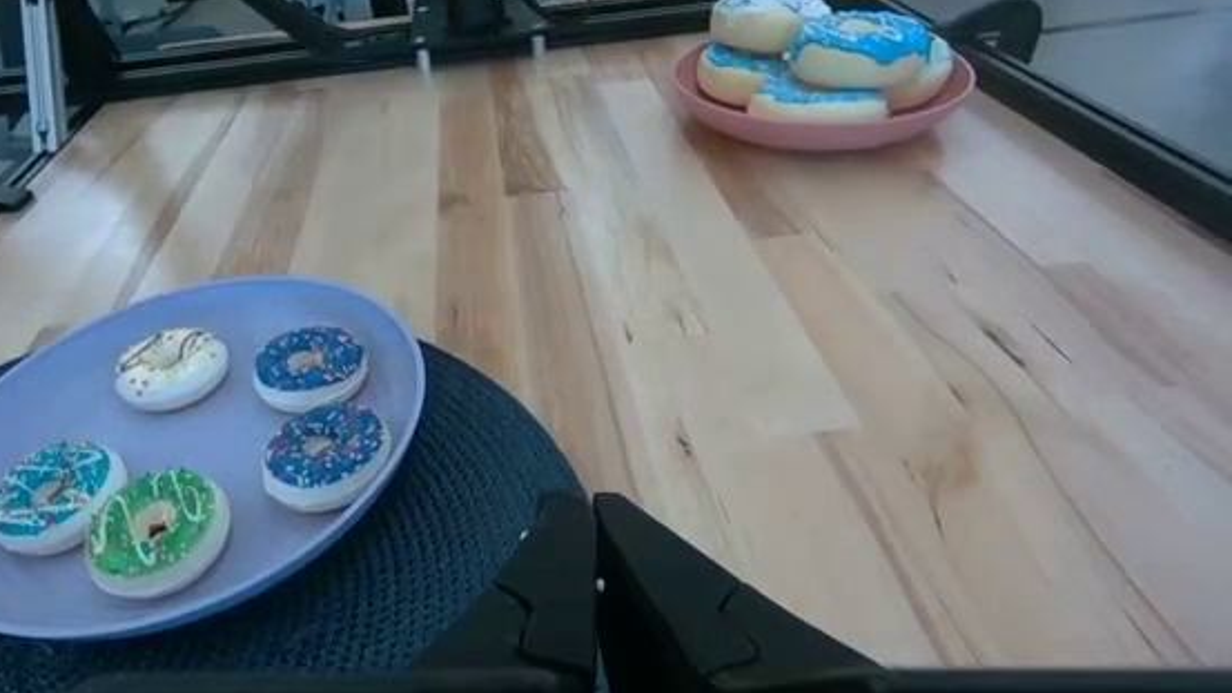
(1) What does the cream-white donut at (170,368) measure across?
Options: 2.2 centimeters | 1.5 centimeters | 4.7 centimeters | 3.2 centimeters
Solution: 4.7 centimeters
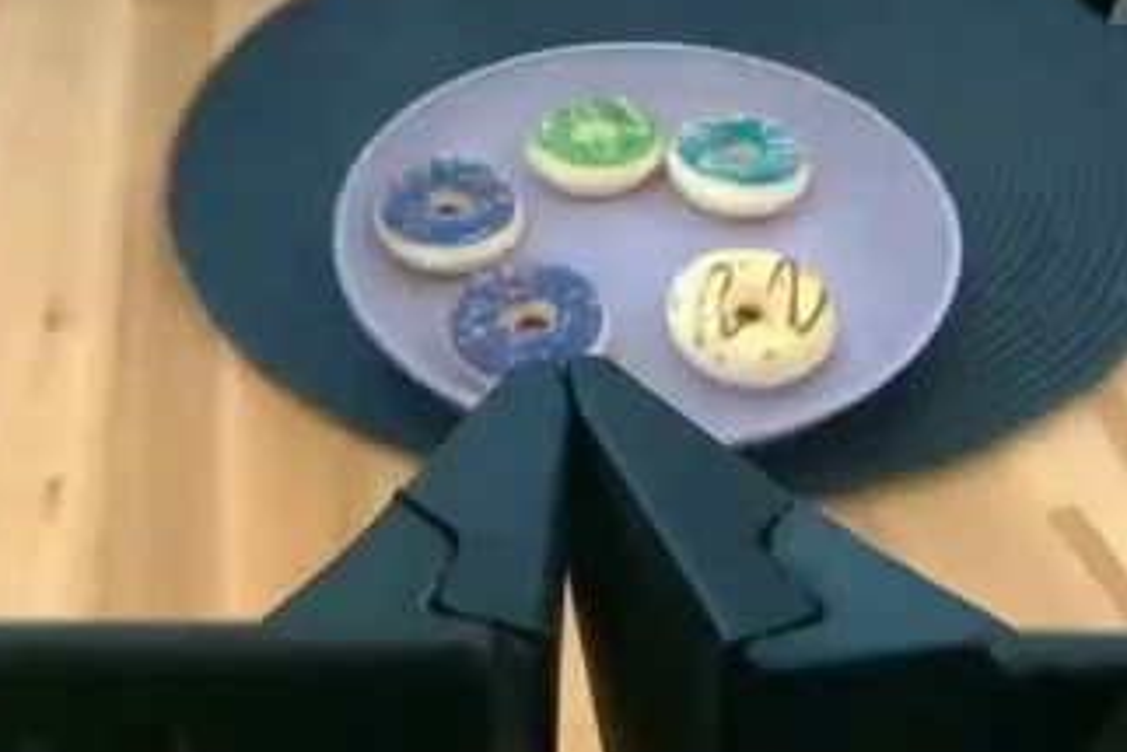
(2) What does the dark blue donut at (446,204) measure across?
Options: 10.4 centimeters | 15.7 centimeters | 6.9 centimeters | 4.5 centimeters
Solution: 4.5 centimeters
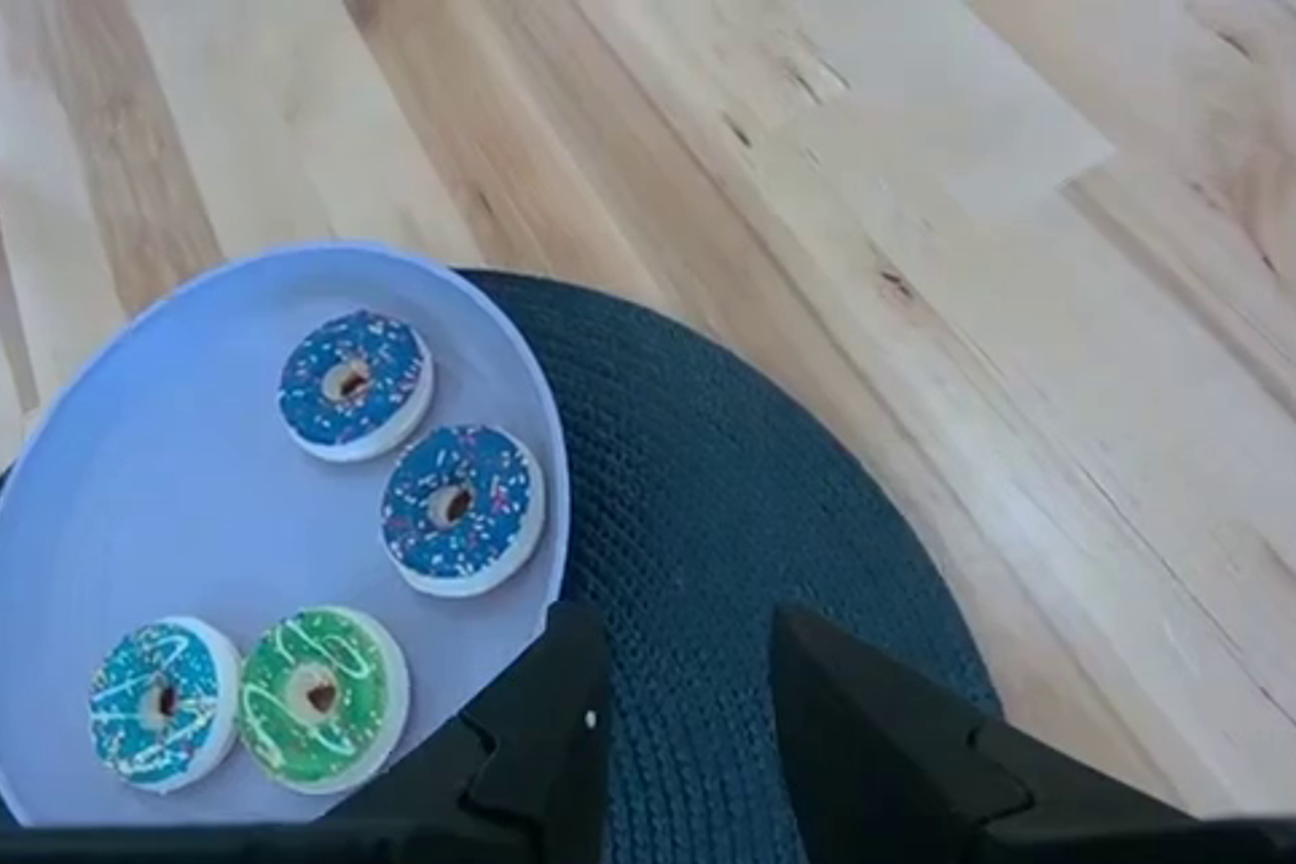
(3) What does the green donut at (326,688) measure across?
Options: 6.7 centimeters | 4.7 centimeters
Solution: 4.7 centimeters
